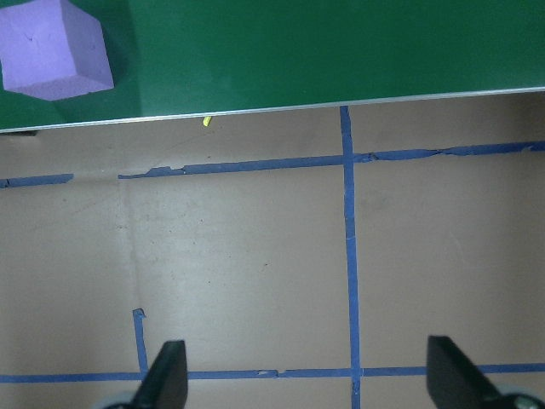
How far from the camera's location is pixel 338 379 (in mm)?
451

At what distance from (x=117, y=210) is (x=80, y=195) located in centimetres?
4.5

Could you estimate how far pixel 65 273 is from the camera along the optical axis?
1.507 ft

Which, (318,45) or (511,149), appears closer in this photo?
(318,45)

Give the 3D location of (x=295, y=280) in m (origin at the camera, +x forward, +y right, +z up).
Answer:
(0.439, 0.022, -0.086)

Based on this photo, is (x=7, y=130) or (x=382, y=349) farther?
(x=382, y=349)

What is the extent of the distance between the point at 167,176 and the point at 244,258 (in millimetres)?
124

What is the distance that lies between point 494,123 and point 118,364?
0.497 metres

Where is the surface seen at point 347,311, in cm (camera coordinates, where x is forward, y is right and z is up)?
(43.9, 8.0, -12.0)

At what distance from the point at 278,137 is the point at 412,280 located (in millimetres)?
212

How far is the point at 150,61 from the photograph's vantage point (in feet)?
1.123

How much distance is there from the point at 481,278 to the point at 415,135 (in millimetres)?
169

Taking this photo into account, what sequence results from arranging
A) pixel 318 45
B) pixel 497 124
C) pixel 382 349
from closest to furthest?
pixel 318 45, pixel 497 124, pixel 382 349

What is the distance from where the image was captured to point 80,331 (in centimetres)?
46.8

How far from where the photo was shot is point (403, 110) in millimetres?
404

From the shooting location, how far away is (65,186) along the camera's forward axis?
444mm

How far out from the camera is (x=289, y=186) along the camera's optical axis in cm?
42.4

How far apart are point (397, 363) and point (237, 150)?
29.7 cm

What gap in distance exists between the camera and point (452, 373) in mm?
123

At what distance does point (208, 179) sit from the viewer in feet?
1.411

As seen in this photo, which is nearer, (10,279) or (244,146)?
(244,146)

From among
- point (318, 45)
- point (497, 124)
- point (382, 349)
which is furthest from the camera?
point (382, 349)

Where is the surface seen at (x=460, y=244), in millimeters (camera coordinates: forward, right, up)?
(419, 196, -44)
